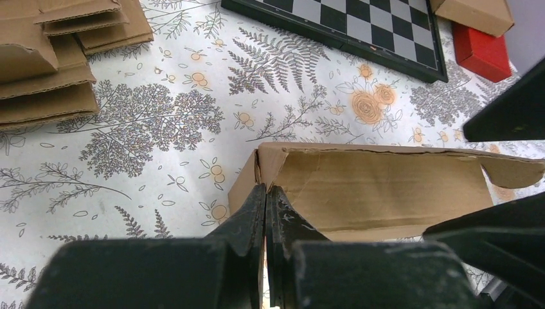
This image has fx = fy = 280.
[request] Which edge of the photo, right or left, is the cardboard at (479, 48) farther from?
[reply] left
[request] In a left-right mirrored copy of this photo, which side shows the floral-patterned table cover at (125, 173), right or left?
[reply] right
